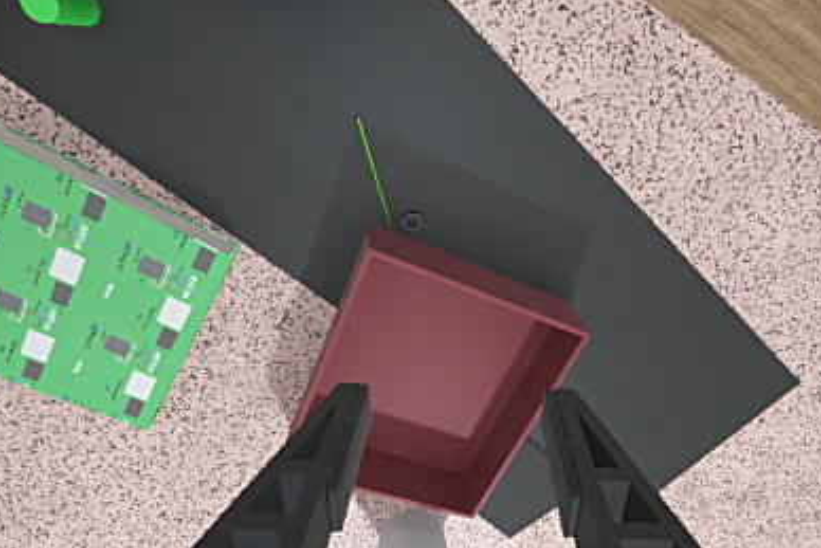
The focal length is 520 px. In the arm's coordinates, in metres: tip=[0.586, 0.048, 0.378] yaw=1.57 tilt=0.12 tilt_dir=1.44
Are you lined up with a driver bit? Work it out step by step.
Driver bit: pixel (375, 172)
Where the gripper would land: (414, 157)
Offset right in the picture ≈ -0.027 m
Offset up in the picture ≈ -0.009 m
Picture right, in the arm's axes = (cos(yaw), sin(yaw)) = (cos(1.57), sin(1.57)) = (0.001, 1.000)
Picture up, in the arm's axes = (-sin(yaw), cos(yaw)) = (-1.000, 0.001)
Move = offset right * picture right + offset up * picture up = -0.027 * (0.001, 1.000) + (-0.009) * (-1.000, 0.001) = (0.009, -0.027) m
New position = tip + move = (0.586, 0.048) + (0.009, -0.027) = (0.595, 0.021) m
Distance to move = sqrt(0.009^2 + (-0.027)^2) = 0.028 m
Lined up (within 0.02 m)? 0.028 >= 0.02, so no
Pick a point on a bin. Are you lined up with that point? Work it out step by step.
Bin: pixel (441, 369)
Where the gripper would land: (414, 157)
Offset right in the picture ≈ 0.019 m
Offset up in the picture ≈ -0.172 m
Picture right, in the arm's axes = (cos(yaw), sin(yaw)) = (cos(1.57), sin(1.57)) = (0.001, 1.000)
Picture up, in the arm's axes = (-sin(yaw), cos(yaw)) = (-1.000, 0.001)
Move = offset right * picture right + offset up * picture up = 0.019 * (0.001, 1.000) + (-0.172) * (-1.000, 0.001) = (0.172, 0.019) m
New position = tip + move = (0.586, 0.048) + (0.172, 0.019) = (0.758, 0.067) m
Distance to move = sqrt(0.172^2 + 0.019^2) = 0.173 m
Lined up (within 0.02 m)? 0.173 >= 0.02, so no
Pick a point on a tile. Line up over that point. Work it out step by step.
Tile: pixel (521, 491)
Where the gripper would land: (414, 157)
Offset right in the picture ≈ 0.100 m
Offset up in the picture ≈ -0.319 m
Picture right, in the arm's axes = (cos(yaw), sin(yaw)) = (cos(1.57), sin(1.57)) = (0.001, 1.000)
Picture up, in the arm's axes = (-sin(yaw), cos(yaw)) = (-1.000, 0.001)
Move = offset right * picture right + offset up * picture up = 0.100 * (0.001, 1.000) + (-0.319) * (-1.000, 0.001) = (0.319, 0.100) m
New position = tip + move = (0.586, 0.048) + (0.319, 0.100) = (0.905, 0.148) m
Distance to move = sqrt(0.319^2 + 0.100^2) = 0.334 m
Lined up before moving (within 0.02 m)? 0.334 >= 0.02, so no
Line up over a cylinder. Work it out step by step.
Cylinder: pixel (58, 5)
Where the gripper would land: (414, 157)
Offset right in the picture ≈ -0.180 m
Offset up in the picture ≈ 0.082 m
Picture right, in the arm's axes = (cos(yaw), sin(yaw)) = (cos(1.57), sin(1.57)) = (0.001, 1.000)
Picture up, in the arm's axes = (-sin(yaw), cos(yaw)) = (-1.000, 0.001)
Move = offset right * picture right + offset up * picture up = -0.180 * (0.001, 1.000) + 0.082 * (-1.000, 0.001) = (-0.082, -0.180) m
New position = tip + move = (0.586, 0.048) + (-0.082, -0.180) = (0.504, -0.132) m
Distance to move = sqrt((-0.082)^2 + (-0.180)^2) = 0.198 m
Lined up before moving (within 0.02 m)? 0.198 >= 0.02, so no
